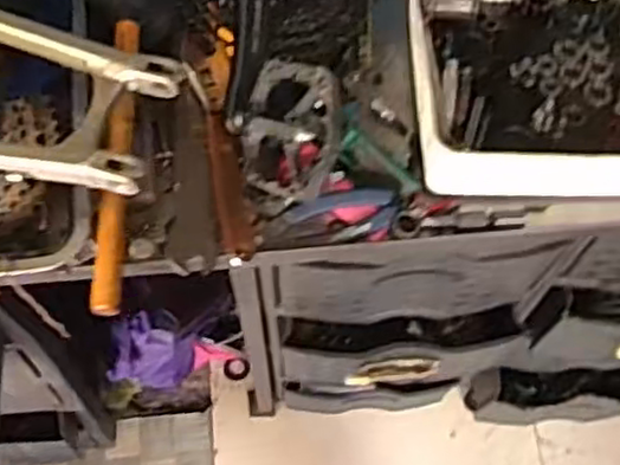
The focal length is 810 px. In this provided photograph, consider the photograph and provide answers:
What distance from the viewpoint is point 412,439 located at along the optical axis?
1.506 m

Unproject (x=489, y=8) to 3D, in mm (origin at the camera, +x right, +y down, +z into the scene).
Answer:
(188, -236, 849)

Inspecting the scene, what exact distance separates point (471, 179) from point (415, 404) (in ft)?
2.515

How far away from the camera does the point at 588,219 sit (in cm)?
78.3

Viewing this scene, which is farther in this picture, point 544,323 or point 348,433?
point 348,433

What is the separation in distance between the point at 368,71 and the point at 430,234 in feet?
0.620

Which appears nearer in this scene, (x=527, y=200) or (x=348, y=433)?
(x=527, y=200)

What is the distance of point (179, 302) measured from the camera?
135.7cm

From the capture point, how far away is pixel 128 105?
0.731 metres

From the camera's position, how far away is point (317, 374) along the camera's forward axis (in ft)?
3.317

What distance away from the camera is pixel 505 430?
148.4 centimetres

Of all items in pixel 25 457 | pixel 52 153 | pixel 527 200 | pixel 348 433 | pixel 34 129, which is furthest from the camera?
pixel 348 433

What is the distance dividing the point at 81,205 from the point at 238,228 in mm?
144

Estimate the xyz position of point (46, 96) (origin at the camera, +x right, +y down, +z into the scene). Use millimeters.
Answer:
(-237, -123, 720)

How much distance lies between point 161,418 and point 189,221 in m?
0.900

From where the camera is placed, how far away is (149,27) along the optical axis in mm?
778

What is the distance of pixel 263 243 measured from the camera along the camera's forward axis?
745 mm

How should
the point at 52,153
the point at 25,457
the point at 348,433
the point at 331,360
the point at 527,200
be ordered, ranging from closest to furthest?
1. the point at 52,153
2. the point at 527,200
3. the point at 331,360
4. the point at 25,457
5. the point at 348,433

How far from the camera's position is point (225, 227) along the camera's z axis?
0.722 metres

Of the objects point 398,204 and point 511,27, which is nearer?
point 398,204

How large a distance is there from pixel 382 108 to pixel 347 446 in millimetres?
872

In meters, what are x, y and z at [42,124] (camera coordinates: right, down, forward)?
(-0.235, -0.095, 0.703)

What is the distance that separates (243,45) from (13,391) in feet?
2.096
